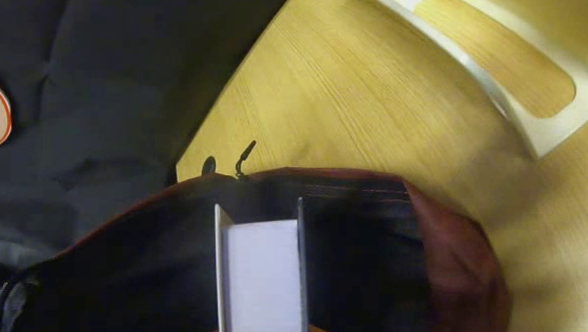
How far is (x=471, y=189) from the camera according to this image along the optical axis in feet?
0.736

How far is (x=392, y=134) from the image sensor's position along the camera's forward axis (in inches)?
11.48

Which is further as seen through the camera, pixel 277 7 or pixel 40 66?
pixel 277 7

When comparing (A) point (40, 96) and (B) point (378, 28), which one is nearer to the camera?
(B) point (378, 28)

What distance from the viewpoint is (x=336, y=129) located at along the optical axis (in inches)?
13.73

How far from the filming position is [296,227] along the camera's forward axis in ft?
0.419

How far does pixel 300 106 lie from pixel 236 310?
0.328m

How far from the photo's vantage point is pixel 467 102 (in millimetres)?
238

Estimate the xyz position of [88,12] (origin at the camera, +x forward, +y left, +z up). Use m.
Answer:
(0.314, 0.257, 0.242)

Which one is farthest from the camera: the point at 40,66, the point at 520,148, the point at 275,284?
the point at 40,66

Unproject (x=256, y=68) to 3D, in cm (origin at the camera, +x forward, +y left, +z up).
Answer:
(50.5, 5.8, 18.3)

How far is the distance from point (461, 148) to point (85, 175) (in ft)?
2.341

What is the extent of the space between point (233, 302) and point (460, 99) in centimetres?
24.6

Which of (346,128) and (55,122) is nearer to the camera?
(346,128)

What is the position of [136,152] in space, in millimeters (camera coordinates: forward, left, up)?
(622, 331, 39)

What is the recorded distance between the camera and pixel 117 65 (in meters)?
0.415

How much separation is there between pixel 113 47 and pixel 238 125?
24.6 cm

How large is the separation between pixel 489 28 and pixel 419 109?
0.113 metres

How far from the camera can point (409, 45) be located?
0.289m

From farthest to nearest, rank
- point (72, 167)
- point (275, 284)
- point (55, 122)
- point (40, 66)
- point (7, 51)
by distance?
point (72, 167), point (55, 122), point (40, 66), point (7, 51), point (275, 284)

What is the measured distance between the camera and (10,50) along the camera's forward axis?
0.286 metres

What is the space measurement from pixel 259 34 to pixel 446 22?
332mm

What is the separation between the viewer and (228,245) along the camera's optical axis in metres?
0.124
